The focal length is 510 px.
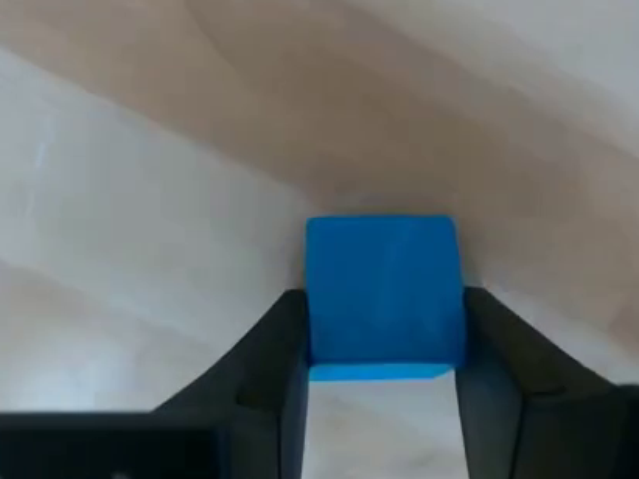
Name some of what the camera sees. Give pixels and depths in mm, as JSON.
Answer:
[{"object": "small blue cube", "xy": [381, 294], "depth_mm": 97}]

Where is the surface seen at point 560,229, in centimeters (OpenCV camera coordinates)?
(5.4, -0.2, 11.2)

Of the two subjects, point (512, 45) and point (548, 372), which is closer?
point (548, 372)

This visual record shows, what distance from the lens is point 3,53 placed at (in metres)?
0.096

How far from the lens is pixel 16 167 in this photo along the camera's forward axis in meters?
0.105

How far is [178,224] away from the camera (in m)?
0.111

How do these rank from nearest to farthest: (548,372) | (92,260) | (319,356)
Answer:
1. (548,372)
2. (319,356)
3. (92,260)

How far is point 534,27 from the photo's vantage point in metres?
0.095

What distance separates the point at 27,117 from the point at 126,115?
0.020 m

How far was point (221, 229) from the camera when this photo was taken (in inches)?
4.38

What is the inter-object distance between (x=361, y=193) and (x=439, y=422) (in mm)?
48

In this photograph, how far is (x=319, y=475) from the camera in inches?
5.52

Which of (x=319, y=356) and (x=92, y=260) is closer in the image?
(x=319, y=356)

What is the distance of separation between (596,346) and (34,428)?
12.6 cm

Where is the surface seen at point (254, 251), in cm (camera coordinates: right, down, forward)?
(-1.5, 0.3, 11.3)

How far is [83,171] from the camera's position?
0.106 m

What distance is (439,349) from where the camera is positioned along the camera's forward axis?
0.276 ft

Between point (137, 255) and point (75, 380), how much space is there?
0.132 ft
